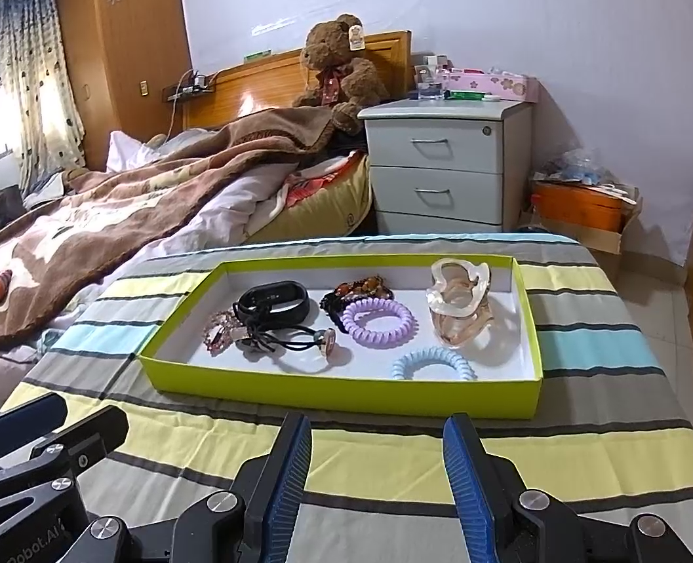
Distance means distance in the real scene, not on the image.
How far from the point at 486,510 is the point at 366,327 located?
0.245 m

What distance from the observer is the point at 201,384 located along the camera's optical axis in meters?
0.260

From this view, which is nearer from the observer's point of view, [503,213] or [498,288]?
[498,288]

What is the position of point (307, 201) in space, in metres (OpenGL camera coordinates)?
(-0.101, 0.207, -1.029)

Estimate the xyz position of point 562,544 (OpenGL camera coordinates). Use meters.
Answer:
(0.039, -0.048, -0.055)

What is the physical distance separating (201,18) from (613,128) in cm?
213.5

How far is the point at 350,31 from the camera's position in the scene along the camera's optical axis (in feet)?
3.709

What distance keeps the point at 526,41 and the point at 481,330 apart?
1.291 meters

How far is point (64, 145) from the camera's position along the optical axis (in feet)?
7.007

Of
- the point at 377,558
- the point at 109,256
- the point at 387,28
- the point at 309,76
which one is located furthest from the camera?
the point at 309,76

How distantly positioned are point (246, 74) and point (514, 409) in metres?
1.983

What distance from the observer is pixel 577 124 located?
3.679 ft

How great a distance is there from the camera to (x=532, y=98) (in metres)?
1.100

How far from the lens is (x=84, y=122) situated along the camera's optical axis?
6.964 feet

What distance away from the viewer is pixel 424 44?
1.307 metres

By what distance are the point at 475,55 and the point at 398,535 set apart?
146.9 centimetres

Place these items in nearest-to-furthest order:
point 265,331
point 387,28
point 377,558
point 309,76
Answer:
point 377,558
point 265,331
point 387,28
point 309,76

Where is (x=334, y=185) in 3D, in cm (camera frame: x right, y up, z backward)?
(-3.6, 26.4, -109.3)

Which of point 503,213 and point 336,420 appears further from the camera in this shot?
point 503,213

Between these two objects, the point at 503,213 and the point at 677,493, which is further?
the point at 503,213

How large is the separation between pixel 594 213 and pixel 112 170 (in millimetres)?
2161

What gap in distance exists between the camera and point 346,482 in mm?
198

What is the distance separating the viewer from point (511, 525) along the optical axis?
2.52 inches
